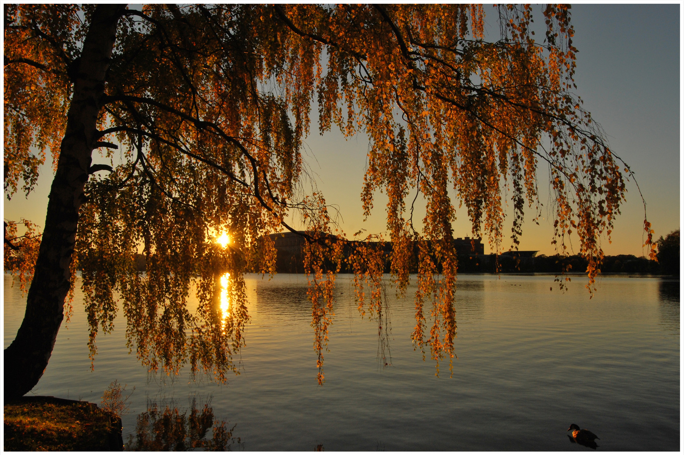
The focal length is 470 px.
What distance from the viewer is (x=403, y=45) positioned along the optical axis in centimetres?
512

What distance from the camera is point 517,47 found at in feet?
17.0

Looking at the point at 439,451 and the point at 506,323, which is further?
the point at 506,323

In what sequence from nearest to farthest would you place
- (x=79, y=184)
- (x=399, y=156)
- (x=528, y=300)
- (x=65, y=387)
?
1. (x=399, y=156)
2. (x=79, y=184)
3. (x=65, y=387)
4. (x=528, y=300)

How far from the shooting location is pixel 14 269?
30.0ft

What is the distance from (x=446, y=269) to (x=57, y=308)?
459 cm

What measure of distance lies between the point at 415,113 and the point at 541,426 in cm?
861

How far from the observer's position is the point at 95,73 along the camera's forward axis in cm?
586

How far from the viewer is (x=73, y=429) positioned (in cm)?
588

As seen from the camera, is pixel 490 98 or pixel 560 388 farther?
pixel 560 388

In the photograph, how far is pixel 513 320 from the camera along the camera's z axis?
2866 centimetres

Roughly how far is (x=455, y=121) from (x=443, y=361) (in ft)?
45.1

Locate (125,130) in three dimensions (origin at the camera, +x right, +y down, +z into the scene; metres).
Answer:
(-2.77, -1.24, 6.01)

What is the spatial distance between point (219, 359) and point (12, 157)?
421cm

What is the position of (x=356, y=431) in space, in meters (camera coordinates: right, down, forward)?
(0.32, 4.36, 10.06)

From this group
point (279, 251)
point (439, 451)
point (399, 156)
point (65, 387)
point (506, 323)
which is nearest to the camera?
point (399, 156)

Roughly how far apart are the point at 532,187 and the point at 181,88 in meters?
4.71

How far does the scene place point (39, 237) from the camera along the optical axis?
898cm

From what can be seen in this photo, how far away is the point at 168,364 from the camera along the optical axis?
20.2 feet

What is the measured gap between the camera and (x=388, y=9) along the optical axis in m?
5.63

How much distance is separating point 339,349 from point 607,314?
21.9 meters

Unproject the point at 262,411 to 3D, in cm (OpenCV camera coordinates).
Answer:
(-190, 439, 1122)

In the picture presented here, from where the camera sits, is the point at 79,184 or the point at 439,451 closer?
the point at 79,184
